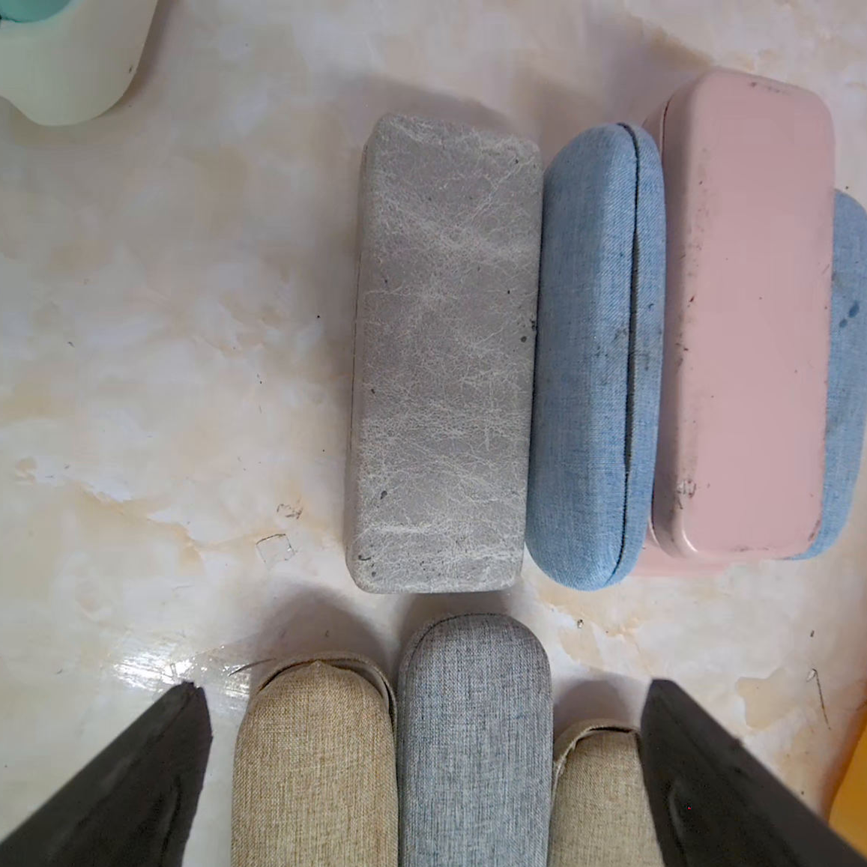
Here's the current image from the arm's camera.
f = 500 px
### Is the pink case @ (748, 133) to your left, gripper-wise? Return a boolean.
false

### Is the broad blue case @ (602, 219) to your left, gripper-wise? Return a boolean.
false

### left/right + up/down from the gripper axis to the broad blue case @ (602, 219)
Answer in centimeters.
6.3 centimeters to the right, 7.3 centimeters up

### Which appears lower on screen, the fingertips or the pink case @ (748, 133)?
the fingertips

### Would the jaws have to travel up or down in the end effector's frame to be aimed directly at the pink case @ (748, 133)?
up

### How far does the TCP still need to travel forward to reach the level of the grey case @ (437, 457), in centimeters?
~9.3 centimeters

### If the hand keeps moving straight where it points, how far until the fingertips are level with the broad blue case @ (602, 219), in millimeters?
~117 millimeters

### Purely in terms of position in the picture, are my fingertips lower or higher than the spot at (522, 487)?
lower

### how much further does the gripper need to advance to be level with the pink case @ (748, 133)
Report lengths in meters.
~0.135 meters

